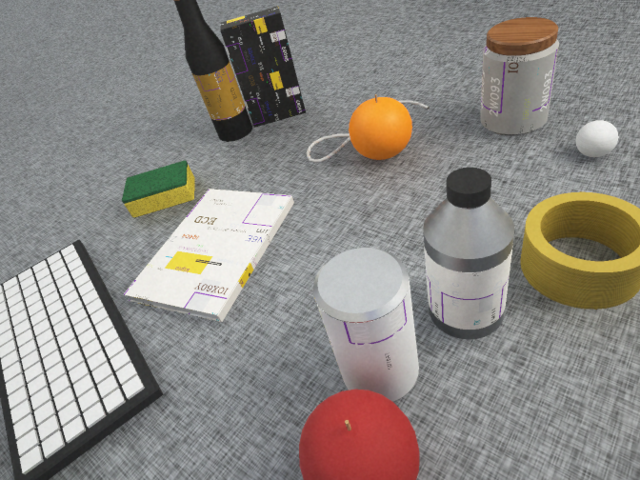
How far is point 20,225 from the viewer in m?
0.69

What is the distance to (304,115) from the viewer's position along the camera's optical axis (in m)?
0.74

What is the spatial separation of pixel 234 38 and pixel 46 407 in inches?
20.83

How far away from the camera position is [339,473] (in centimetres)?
26.6

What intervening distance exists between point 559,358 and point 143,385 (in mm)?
361

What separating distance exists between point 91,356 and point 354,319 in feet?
0.99

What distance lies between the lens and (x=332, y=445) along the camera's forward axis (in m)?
0.27

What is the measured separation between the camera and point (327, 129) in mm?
697

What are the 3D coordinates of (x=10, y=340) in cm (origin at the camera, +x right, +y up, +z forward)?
(-33.9, -11.0, 48.4)

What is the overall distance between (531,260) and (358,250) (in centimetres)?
17.8

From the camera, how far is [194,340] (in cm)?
45.0

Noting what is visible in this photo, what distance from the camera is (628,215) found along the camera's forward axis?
15.32 inches

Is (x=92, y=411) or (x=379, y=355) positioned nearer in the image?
(x=379, y=355)

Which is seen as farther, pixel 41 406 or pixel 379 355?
pixel 41 406

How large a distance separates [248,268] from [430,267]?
0.716ft

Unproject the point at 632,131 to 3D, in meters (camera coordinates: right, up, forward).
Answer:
(0.377, 0.130, 0.538)

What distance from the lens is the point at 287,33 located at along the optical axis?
1.05 metres

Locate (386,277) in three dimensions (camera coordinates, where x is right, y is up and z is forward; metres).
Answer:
(0.044, -0.025, 0.298)

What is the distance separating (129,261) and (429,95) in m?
0.51

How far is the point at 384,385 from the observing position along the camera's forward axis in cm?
33.7
